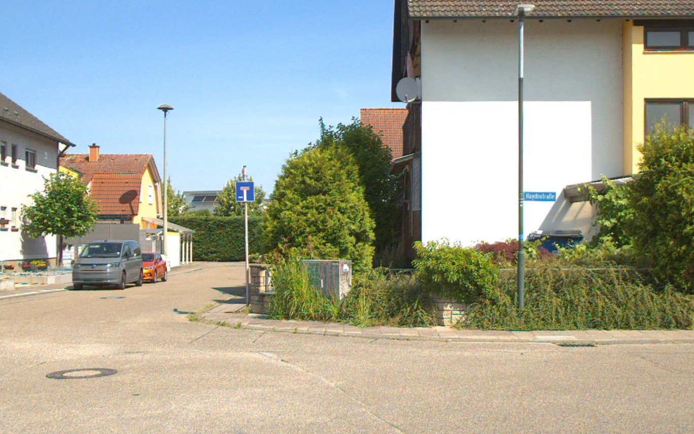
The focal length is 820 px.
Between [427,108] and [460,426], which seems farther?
[427,108]

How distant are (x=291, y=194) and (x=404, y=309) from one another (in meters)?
7.85

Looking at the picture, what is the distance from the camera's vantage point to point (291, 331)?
45.8 feet

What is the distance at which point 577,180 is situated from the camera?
2122 cm

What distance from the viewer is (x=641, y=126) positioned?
2042 cm

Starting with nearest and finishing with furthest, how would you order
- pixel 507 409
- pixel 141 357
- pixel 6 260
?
pixel 507 409, pixel 141 357, pixel 6 260

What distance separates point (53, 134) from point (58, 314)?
85.4ft

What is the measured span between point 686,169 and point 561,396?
24.7 ft

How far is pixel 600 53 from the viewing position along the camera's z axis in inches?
837

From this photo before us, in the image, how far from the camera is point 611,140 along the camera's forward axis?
21.2 m

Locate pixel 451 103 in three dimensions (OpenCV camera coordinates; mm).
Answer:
(2707, -2800, 21311)

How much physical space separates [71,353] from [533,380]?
6208 mm

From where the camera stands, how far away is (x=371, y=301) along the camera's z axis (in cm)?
1509

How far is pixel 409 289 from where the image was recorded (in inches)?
587

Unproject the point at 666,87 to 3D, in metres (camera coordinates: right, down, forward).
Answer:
(7.90, -3.03, 20.41)

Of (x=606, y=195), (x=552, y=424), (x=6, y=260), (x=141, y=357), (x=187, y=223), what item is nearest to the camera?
(x=552, y=424)

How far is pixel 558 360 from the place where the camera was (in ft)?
34.0

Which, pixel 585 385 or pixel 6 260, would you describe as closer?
pixel 585 385

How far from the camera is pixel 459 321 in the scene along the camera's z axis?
46.2 ft

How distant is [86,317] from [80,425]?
36.7ft

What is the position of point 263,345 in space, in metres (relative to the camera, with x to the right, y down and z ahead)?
(-1.22, 1.79, 11.92)

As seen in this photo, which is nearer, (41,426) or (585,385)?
(41,426)

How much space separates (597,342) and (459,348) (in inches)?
97.1
